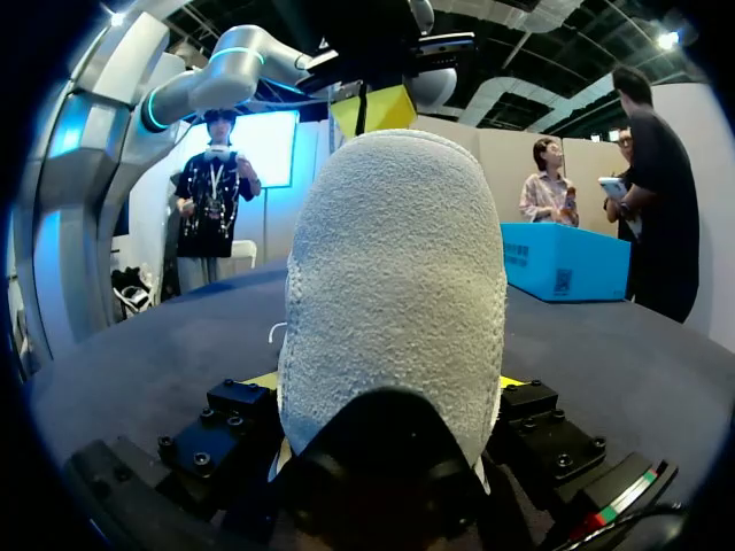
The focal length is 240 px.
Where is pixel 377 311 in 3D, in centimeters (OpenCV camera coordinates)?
(-0.1, 0.6, 5.2)

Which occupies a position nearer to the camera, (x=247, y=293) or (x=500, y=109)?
(x=247, y=293)

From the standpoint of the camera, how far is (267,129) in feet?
4.801

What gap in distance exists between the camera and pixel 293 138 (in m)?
1.534

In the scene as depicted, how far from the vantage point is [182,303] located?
0.272m

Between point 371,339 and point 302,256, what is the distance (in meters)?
0.028

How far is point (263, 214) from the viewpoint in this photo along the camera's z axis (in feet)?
5.377

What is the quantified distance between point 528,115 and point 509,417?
5996mm

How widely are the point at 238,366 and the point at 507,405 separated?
0.179 m

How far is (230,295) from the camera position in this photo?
0.329 m

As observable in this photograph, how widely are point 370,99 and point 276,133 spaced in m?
1.945

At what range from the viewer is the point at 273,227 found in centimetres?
167.0

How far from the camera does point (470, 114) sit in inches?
157.33

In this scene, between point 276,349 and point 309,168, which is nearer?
point 276,349

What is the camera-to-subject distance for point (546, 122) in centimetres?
360.4

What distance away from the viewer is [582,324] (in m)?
0.253

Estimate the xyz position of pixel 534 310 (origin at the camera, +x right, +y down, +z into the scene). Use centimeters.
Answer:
(23.4, 4.4, 32.1)

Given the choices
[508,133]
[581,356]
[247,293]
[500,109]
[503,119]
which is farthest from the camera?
[503,119]

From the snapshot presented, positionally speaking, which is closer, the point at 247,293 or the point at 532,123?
the point at 247,293

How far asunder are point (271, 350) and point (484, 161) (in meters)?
2.117

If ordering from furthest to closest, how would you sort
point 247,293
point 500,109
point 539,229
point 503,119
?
1. point 503,119
2. point 500,109
3. point 539,229
4. point 247,293

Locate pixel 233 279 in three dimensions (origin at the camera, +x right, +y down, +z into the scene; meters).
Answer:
(-0.319, -0.006, 0.444)

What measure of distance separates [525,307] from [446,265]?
356 mm
